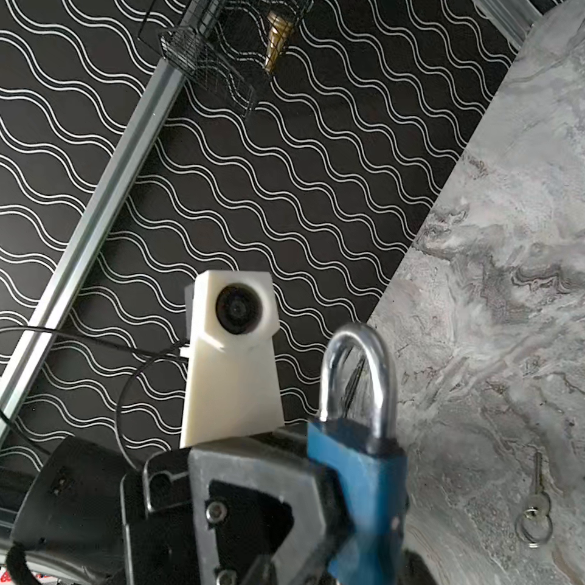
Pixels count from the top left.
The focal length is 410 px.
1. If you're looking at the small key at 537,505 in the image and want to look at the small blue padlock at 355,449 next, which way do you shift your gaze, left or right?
left
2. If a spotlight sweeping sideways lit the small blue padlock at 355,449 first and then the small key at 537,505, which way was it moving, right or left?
right
